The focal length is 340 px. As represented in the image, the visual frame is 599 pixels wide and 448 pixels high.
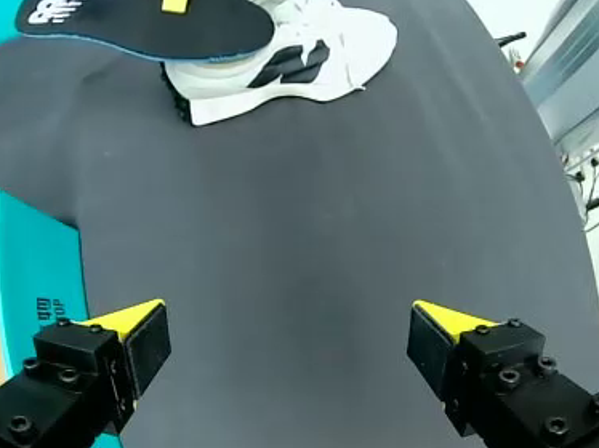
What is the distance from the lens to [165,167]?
34.9cm

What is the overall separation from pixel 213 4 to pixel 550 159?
492mm

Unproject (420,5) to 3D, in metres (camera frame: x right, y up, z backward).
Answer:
(0.206, 0.355, -0.450)

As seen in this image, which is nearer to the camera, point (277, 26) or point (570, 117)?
point (277, 26)

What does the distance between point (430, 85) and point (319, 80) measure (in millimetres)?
165

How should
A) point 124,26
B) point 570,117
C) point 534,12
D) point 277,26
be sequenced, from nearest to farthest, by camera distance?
1. point 124,26
2. point 277,26
3. point 570,117
4. point 534,12

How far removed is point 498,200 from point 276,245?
0.279 metres

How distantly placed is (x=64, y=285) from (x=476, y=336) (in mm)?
337

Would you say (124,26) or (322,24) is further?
(322,24)

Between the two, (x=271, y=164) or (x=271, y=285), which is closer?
(x=271, y=285)

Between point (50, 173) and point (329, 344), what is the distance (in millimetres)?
379

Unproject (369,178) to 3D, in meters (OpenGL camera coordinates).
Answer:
(0.077, 0.049, -0.365)

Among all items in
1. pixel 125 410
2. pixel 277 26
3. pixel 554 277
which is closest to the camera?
pixel 125 410

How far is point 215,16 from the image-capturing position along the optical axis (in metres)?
0.265

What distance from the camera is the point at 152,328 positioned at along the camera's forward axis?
9.1 centimetres

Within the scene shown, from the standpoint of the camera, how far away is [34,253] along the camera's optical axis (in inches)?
9.02

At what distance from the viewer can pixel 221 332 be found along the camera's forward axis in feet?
1.033

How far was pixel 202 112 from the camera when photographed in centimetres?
34.8

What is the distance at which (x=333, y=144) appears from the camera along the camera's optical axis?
0.372 meters

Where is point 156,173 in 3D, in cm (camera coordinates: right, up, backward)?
(-15.8, 5.3, -34.7)

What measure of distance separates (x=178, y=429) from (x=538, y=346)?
1.099ft

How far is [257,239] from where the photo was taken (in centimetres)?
33.9

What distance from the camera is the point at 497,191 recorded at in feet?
1.232
